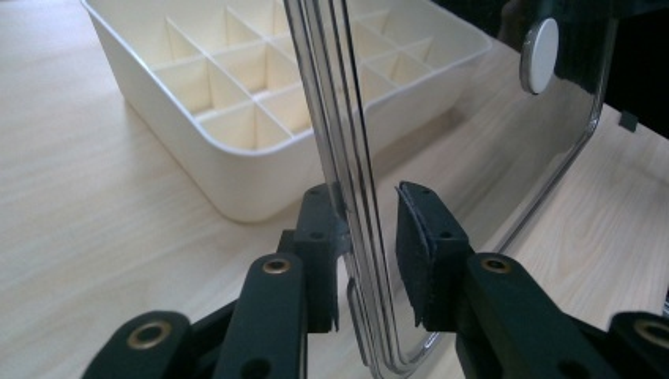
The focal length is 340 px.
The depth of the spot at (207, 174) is 20.7 centimetres.
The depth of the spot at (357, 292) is 9.6 centimetres.
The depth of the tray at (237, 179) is 19.0 centimetres.
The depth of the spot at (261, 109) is 23.9 centimetres.
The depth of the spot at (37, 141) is 24.1 centimetres.
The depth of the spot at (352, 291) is 9.6 centimetres.
